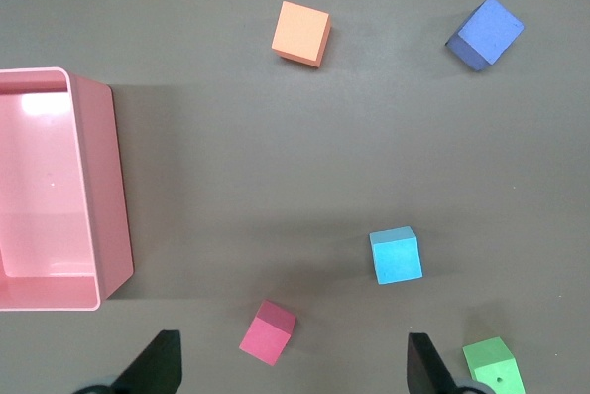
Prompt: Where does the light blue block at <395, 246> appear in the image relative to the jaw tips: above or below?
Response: above

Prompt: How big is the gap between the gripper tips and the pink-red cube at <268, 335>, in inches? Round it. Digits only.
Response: 17

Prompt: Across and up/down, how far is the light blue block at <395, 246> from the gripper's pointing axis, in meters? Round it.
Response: right by 0.11, down by 0.04

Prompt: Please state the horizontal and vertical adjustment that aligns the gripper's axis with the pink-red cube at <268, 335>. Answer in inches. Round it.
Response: left by 3, down by 7

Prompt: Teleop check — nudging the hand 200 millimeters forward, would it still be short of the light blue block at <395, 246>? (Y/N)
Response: Y

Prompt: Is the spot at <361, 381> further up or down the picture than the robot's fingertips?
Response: down

